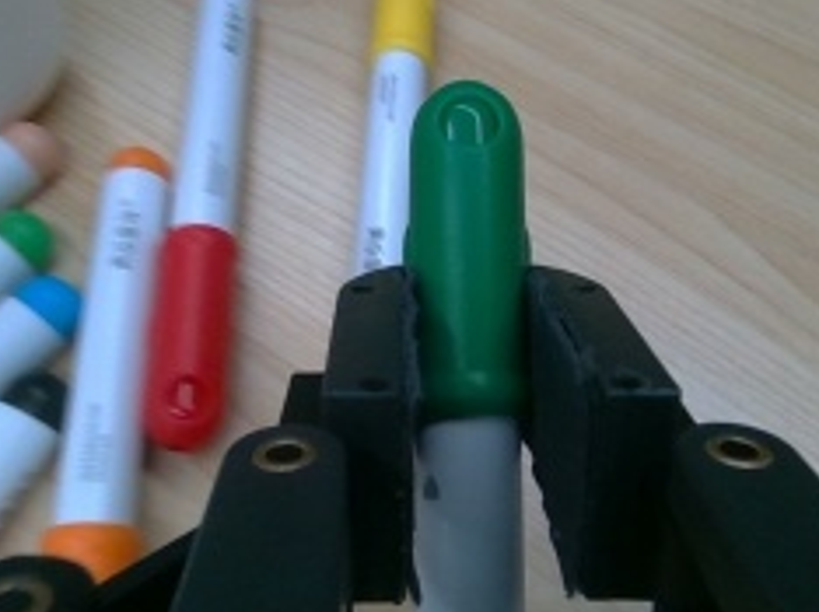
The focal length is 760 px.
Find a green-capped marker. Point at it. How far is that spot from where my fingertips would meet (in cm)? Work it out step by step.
Where the fingertips would meet: at (464, 334), depth: about 11.2 cm
Green-capped marker: at (467, 239), depth: about 10.2 cm
Ahead = object depth - fingertip depth = 10.2 - 11.2 = -1.0 cm
Right of the fingertips: about 0.0 cm
Down from the fingertips: about -1.3 cm
Distance = sqrt(ahead^2 + right^2 + down^2) = sqrt((-1.0)^2 + 0.0^2 + (-1.3)^2) = 1.6 cm
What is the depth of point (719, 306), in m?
0.172
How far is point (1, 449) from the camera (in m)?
0.141
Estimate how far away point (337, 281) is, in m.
0.174
